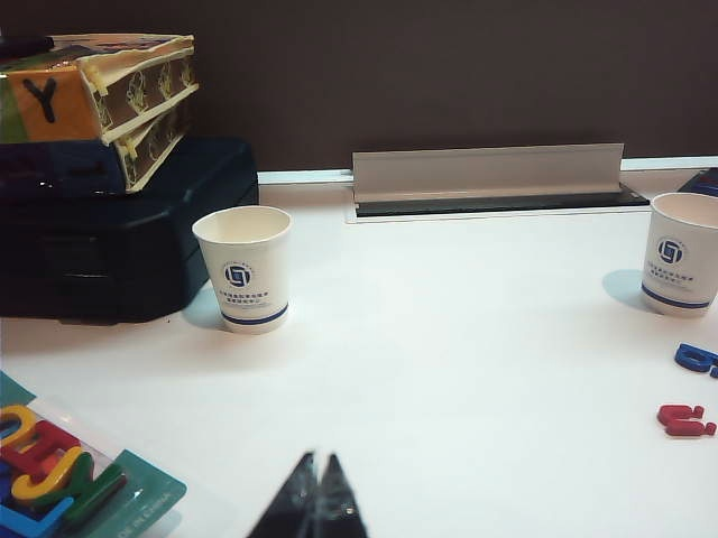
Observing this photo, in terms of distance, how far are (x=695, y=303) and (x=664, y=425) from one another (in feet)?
0.460

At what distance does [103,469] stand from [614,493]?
0.863ft

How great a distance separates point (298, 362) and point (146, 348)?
0.399 feet

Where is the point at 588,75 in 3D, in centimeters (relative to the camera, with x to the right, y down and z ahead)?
(29.2, -25.9, 68.1)

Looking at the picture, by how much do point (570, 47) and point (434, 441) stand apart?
0.572 meters

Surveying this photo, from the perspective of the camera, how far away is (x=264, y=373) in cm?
36.5

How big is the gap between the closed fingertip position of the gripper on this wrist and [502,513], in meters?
0.206

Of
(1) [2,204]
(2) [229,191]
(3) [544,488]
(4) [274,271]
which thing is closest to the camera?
(3) [544,488]

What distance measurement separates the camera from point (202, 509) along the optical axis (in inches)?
10.63

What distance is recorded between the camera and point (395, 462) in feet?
0.966

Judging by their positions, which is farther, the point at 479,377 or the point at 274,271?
the point at 274,271

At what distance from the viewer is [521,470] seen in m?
0.288

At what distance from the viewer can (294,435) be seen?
314mm

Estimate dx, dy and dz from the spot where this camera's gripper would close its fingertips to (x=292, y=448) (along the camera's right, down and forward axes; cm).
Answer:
(-3.6, 6.9, 20.9)

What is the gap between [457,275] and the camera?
49.0cm

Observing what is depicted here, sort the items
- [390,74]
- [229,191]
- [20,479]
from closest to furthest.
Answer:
[20,479], [229,191], [390,74]

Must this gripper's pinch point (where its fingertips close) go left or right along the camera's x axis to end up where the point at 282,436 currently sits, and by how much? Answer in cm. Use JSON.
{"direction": "left", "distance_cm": 4.4}

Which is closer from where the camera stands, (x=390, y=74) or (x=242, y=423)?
(x=242, y=423)

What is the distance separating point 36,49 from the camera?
0.485 meters

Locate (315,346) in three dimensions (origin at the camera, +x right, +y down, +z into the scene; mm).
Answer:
(-41, 59, 392)

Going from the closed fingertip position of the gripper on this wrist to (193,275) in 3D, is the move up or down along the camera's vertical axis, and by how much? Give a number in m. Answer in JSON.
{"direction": "up", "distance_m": 0.034}

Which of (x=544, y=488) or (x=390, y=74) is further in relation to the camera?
(x=390, y=74)

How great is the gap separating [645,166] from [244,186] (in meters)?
0.597

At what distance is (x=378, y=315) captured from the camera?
429mm

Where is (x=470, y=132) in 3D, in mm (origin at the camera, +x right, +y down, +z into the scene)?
(141, -191, 708)

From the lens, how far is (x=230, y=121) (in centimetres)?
67.9

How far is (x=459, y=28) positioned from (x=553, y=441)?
20.69 inches
